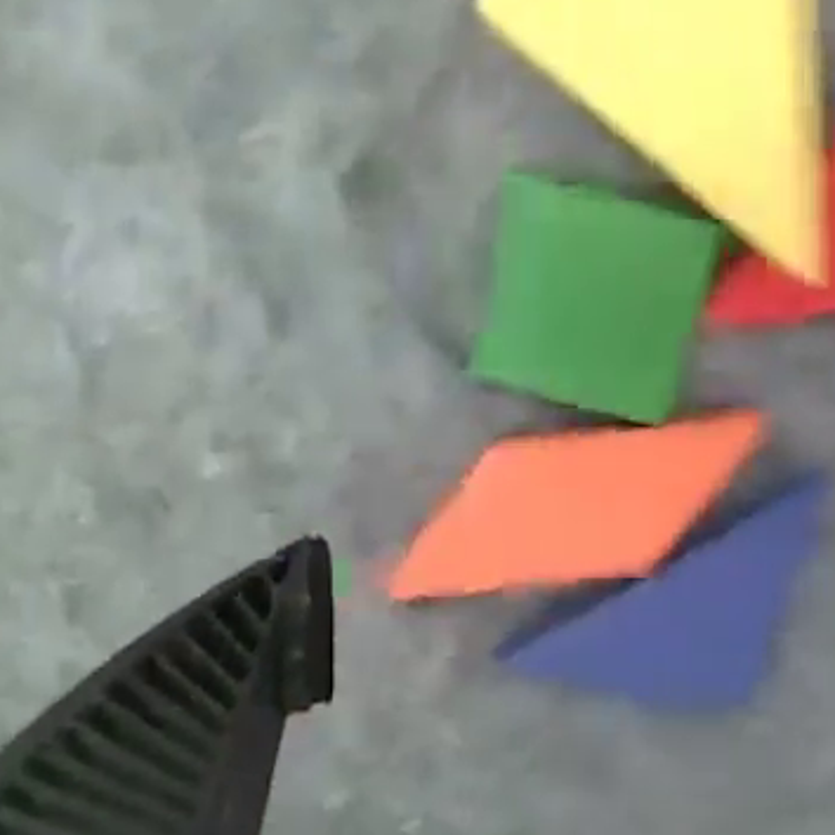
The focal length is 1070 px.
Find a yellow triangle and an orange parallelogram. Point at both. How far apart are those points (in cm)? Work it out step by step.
Yellow triangle: pixel (694, 8), depth ≈ 17.2 cm
Orange parallelogram: pixel (569, 501), depth ≈ 19.0 cm
Gap across the image ≈ 8.2 cm
Depth gap = 19.0 − 17.2 = 1.8 cm
Total distance = √(gap across the image² + depth gap²) = √(8.2² + 1.8²) = 8.4 cm
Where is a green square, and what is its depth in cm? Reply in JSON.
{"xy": [588, 293], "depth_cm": 18.2}
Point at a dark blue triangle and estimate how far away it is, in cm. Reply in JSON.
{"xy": [685, 609], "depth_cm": 19.5}
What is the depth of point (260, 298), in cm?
18.8
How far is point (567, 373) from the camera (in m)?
0.186
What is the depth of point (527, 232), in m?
0.180
